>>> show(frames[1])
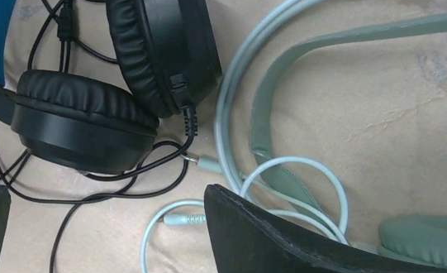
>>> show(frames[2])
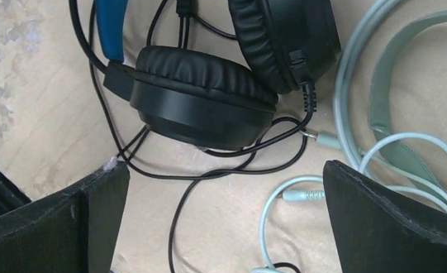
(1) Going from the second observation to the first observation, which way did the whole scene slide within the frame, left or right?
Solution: Left.
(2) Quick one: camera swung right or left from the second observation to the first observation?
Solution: Right.
